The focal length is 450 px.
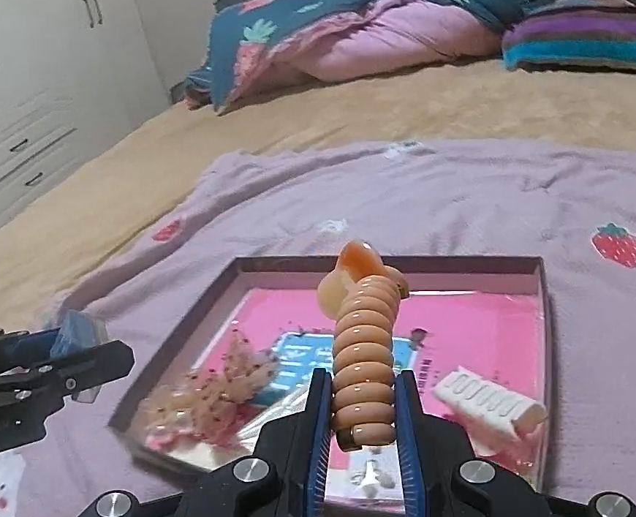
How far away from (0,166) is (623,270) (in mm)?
2486

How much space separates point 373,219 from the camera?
20.20 inches

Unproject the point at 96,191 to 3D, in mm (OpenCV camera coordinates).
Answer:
(-571, -172, 1048)

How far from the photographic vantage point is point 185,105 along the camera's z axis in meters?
1.716

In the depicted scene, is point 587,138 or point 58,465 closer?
point 58,465

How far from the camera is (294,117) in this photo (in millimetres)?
1063

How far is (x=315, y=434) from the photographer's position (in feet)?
0.301

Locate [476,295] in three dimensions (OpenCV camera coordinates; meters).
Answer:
(0.137, 0.032, 0.373)

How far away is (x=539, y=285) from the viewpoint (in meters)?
0.341

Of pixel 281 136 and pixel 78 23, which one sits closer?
pixel 281 136

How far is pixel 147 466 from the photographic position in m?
0.309

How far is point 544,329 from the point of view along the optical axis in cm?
28.8

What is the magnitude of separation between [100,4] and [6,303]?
2414mm

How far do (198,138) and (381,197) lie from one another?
2.591 ft

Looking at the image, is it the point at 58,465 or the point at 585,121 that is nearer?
the point at 58,465

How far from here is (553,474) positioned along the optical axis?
219mm

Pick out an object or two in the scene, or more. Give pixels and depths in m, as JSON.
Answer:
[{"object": "tray", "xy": [476, 317], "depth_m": 0.353}, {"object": "orange spiral hair clip", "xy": [365, 364], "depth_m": 0.123}]

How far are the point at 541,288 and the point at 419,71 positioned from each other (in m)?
1.041
